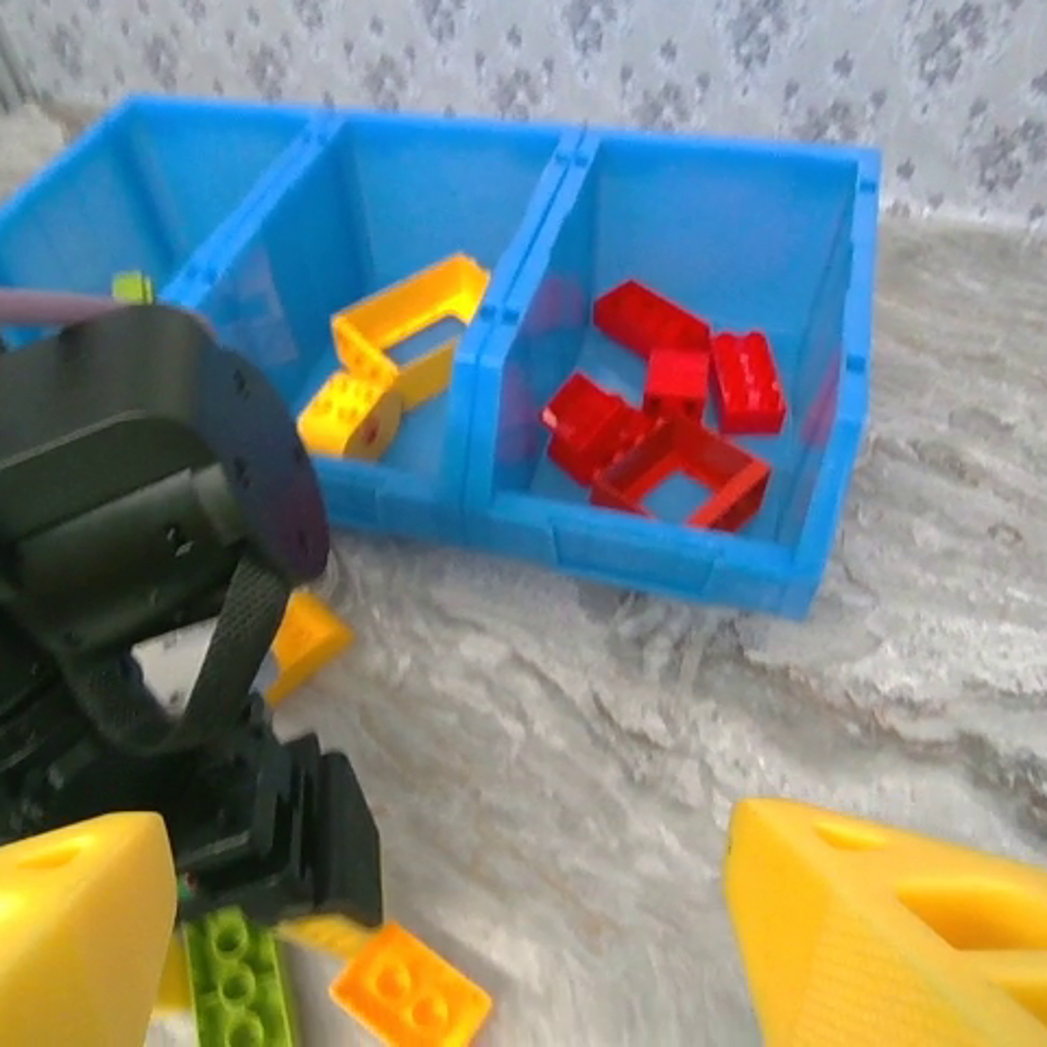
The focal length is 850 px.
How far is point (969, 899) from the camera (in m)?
0.070
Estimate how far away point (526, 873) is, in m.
0.332
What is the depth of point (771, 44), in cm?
56.6
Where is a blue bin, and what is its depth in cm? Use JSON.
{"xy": [751, 234], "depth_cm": 47.2}
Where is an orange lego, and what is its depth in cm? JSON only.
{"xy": [402, 991], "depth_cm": 29.1}
